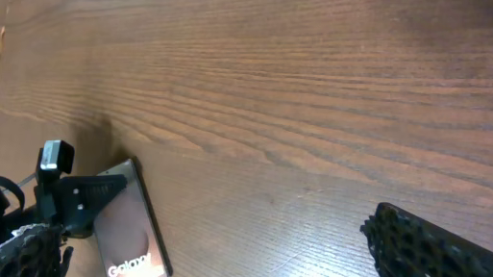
1. How far ahead of the fingertips is the phone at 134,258, measured along the gripper's pointing direction?
Roughly 21.8 cm.
2. Right or left: which way to slide the gripper toward the phone?
Left.
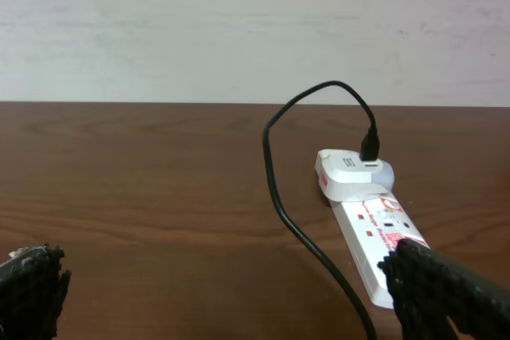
3. How far ahead of the fingertips is the white adapter at 356,182, measured along the gripper's pointing direction?
Roughly 21.7 cm.
4. Right or left: which way to slide the gripper toward the white adapter at 356,182?
Right.
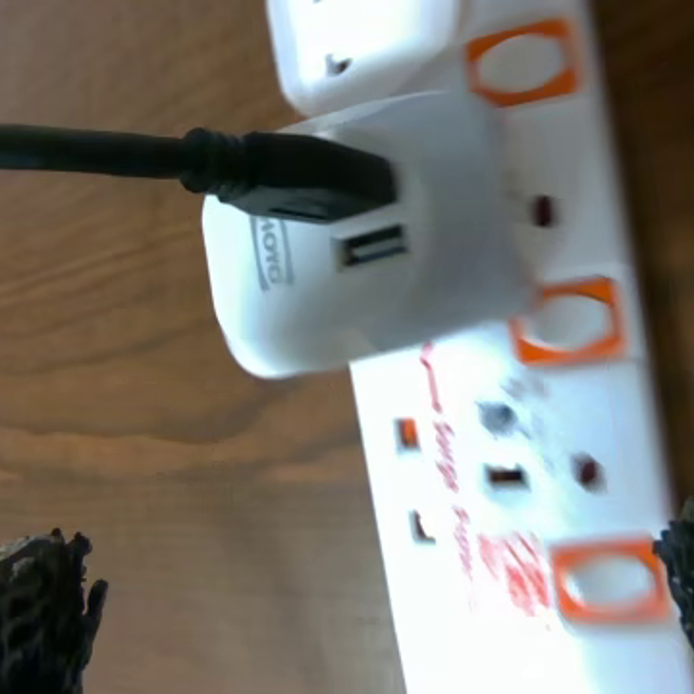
5. How far ahead of the fingertips is the white adapter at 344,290, measured along the gripper's pointing direction?
Roughly 4.0 cm.
